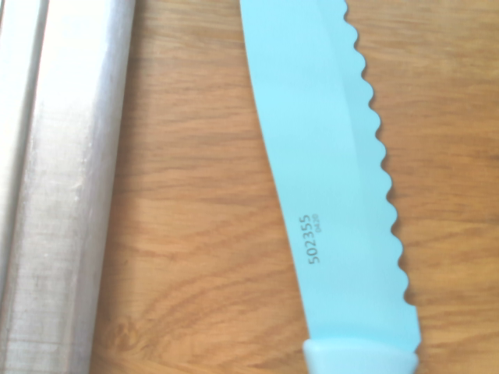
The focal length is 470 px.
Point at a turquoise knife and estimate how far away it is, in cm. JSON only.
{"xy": [320, 124], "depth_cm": 14.8}
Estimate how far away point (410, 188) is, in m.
0.149
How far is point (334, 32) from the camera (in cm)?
15.2
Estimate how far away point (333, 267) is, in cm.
14.2
